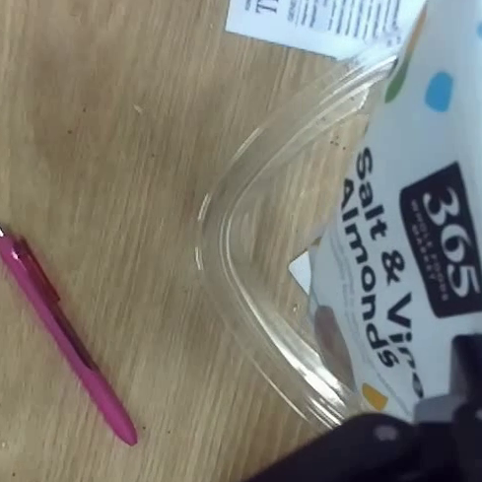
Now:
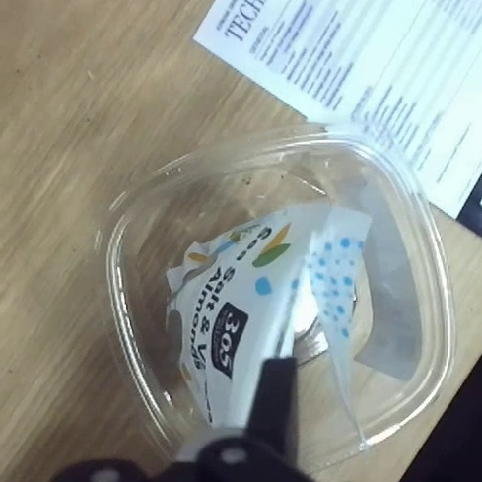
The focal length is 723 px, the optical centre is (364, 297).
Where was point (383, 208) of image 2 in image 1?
out of view
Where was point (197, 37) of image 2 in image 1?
[229, 26]
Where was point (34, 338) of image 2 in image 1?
[180, 393]
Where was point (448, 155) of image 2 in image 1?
out of view
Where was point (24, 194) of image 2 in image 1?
[119, 254]
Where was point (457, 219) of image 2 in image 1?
out of view
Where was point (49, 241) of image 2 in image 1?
[159, 291]
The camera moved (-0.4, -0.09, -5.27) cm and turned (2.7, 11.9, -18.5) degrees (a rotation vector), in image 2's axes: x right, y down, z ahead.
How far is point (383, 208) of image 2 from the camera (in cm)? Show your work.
In image 1: out of view, so can't triangulate
Depth ≈ 45.7 cm
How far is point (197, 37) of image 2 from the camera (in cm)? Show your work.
In image 1: (229, 26)
Lens distortion: small
Corrected for the turn = (229, 26) rotated by (-2.7, -11.9, 18.5) degrees = (165, -2)
Shift in y = -2 − 37 = -39 px
Pixels from centre = -2 − 297 = -299 px
Depth = (focal length × move down − pixels from centre × move ahead) / shift = (723 × (-0.09) − (-299) × (-5.27)) / (-39) = (-65.07 − 1575.73) / (-39) = -1640.8 / (-39) = 42.1 cm
